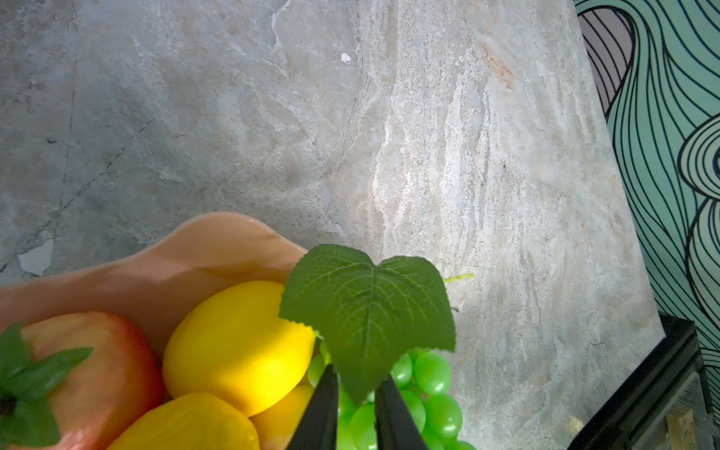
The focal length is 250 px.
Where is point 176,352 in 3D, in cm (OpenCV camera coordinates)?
(-8.6, 5.4, 12.1)

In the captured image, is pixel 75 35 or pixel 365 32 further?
pixel 365 32

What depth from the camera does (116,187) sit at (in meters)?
0.17

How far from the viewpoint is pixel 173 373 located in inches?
4.68

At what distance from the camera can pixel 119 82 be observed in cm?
16.6

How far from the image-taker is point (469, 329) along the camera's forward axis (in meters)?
0.25

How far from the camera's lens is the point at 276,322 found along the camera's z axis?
130 mm

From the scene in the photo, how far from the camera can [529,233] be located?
10.99 inches

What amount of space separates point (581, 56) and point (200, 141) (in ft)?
1.42

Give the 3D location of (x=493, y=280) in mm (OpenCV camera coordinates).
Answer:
(145, 48, 263)

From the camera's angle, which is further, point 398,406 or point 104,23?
point 104,23

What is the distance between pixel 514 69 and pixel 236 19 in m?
0.28

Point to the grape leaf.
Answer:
[366, 311]

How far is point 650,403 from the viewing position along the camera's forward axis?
347mm

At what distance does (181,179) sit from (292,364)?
140 mm

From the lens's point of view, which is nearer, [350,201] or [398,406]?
[398,406]

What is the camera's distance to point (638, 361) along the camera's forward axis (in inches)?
13.38

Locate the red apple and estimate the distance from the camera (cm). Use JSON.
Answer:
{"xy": [97, 370], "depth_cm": 9.6}

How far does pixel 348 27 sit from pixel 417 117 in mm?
92
